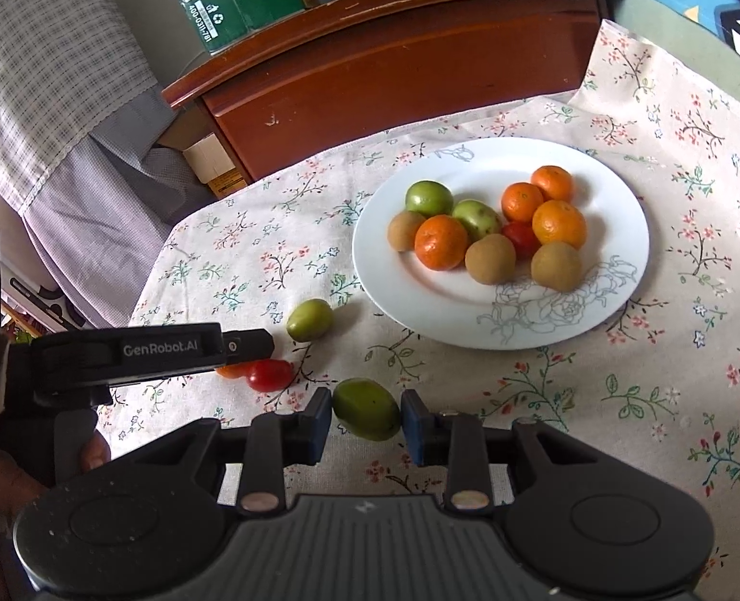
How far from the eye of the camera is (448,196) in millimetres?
234

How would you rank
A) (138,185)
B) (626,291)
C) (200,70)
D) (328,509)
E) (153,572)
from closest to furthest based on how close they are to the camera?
(153,572)
(328,509)
(626,291)
(200,70)
(138,185)

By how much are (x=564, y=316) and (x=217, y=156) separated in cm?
53.0

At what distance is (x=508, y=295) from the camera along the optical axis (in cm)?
19.4

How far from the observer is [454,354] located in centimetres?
18.6

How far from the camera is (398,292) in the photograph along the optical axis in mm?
213

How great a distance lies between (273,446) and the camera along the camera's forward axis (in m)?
0.08

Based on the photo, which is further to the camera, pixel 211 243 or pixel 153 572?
pixel 211 243

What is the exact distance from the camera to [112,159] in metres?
0.42

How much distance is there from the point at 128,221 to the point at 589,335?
0.62 meters

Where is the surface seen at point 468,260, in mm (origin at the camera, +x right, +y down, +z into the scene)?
(56, -23, 199)

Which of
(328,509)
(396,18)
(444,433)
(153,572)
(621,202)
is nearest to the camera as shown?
(153,572)

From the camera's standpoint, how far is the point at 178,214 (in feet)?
1.78

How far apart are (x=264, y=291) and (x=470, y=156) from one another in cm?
20.4

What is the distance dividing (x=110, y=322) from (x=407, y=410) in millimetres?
665

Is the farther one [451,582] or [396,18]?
[396,18]

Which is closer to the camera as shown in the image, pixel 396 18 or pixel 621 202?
pixel 621 202

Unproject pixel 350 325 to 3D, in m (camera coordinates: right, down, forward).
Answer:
(-0.013, 0.016, 0.226)

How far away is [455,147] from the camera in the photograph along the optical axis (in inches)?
11.29

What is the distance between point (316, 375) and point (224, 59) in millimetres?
305

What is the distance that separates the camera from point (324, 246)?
0.917 feet

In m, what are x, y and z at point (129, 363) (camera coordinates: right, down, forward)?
(-0.083, 0.021, 0.103)

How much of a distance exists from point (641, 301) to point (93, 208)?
68.9 cm
